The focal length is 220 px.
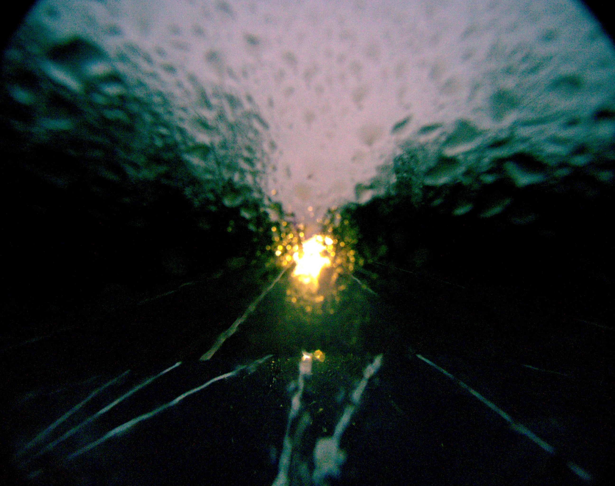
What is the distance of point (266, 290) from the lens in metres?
7.75

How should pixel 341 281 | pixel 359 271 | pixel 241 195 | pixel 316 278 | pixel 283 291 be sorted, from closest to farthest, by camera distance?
pixel 283 291
pixel 341 281
pixel 316 278
pixel 359 271
pixel 241 195

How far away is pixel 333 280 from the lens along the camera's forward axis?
9.54 meters

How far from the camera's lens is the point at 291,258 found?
2531cm

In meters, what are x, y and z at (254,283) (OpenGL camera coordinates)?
(-2.47, -1.75, -9.89)

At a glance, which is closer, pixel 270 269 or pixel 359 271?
pixel 359 271

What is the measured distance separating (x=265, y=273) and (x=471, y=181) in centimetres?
4065

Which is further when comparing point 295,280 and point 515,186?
point 515,186

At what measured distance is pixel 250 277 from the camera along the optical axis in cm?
1196

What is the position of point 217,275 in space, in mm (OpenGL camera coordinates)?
(-5779, -1890, -13703)

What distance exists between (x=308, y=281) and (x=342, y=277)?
1.74 meters

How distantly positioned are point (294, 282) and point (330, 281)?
61.8 inches

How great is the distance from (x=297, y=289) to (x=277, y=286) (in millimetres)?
1230

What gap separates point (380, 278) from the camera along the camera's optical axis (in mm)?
9996

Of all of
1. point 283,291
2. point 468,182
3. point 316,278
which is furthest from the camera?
point 468,182

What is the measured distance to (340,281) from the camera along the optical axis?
9.31 meters

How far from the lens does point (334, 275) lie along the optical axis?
10.8m

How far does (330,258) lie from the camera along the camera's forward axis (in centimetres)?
2179

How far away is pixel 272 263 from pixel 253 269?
4061 mm

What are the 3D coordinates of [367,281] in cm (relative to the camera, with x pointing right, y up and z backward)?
(247, -151, -906)

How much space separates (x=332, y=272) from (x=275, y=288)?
182 inches

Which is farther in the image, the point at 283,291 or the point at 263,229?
the point at 263,229

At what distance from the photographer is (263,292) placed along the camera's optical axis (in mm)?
7691
